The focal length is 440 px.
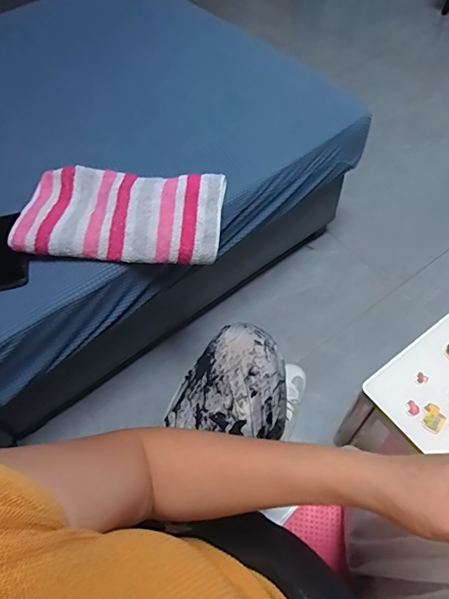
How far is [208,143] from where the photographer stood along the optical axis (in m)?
1.319

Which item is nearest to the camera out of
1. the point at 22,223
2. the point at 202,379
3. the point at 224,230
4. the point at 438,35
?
the point at 202,379

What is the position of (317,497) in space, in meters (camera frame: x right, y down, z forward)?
(0.072, 0.153, 0.358)

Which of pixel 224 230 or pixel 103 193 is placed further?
pixel 224 230

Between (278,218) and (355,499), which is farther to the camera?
(278,218)

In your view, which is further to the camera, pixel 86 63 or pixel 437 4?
pixel 437 4

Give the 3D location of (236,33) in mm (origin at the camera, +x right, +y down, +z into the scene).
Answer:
(35, -751, 1208)

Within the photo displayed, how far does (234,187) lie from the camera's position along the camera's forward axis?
0.809 m

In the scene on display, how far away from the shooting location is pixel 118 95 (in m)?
1.163

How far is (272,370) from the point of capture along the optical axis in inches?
23.14

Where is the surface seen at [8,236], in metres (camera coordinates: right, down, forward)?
(-0.346, -0.101, 0.690)

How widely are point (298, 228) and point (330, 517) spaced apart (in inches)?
26.52

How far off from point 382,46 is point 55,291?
5.990 ft

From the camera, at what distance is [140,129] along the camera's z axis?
1.207 metres

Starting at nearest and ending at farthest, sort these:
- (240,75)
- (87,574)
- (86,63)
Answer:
(87,574), (86,63), (240,75)

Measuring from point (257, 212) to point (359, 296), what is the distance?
0.434 metres

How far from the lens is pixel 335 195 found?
3.643 ft

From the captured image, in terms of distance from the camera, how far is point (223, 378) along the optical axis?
560mm

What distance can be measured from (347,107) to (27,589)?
3.126 feet

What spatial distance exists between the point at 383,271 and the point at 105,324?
778 millimetres

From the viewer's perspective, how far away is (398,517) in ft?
1.090

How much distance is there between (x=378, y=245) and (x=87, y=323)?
34.16 inches

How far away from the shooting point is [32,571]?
21.5cm
